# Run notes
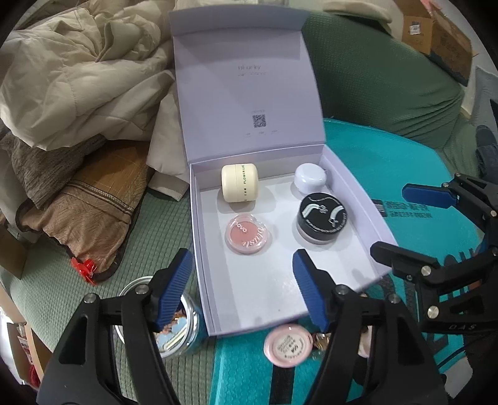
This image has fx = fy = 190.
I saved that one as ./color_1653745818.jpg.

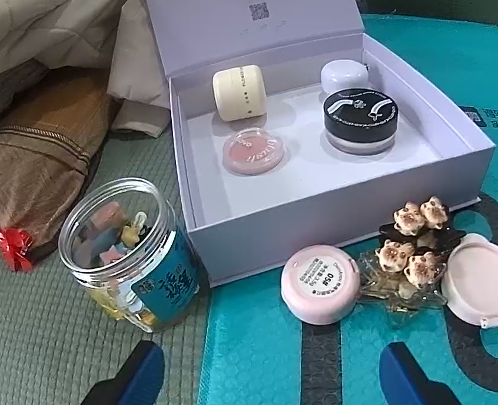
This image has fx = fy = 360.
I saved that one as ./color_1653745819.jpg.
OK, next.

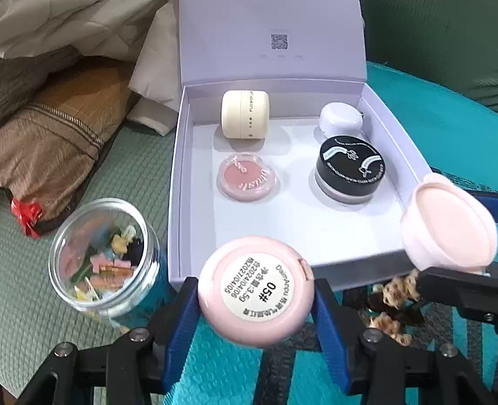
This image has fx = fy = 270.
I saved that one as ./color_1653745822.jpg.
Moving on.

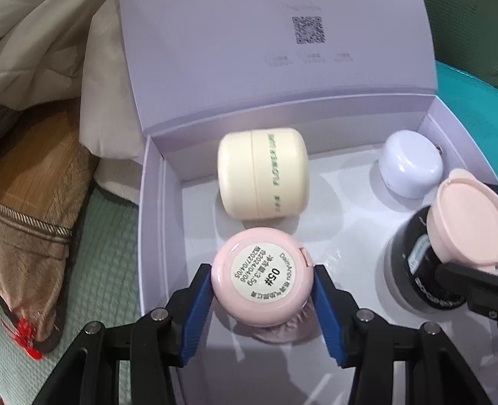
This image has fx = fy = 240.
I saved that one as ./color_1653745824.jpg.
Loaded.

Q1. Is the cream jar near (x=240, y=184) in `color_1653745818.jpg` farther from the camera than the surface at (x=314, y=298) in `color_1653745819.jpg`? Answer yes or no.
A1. yes

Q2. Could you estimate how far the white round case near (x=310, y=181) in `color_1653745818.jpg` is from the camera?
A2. 10.2 inches

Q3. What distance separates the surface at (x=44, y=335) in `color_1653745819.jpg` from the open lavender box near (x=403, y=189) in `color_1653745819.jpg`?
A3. 11.4 inches

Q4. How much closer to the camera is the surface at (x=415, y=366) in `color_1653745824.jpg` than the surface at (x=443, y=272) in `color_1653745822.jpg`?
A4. 1.8 inches

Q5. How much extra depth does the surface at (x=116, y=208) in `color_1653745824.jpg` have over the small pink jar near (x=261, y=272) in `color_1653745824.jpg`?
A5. 3.2 inches

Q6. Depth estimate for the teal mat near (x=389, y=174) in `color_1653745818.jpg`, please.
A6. 12.5 inches

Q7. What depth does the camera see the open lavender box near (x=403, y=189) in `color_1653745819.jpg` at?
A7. 8.5 inches

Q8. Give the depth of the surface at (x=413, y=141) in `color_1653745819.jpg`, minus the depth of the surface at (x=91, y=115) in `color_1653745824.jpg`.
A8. 6.5 inches

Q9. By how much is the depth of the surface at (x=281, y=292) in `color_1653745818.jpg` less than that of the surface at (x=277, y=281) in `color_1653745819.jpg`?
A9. 1.7 inches

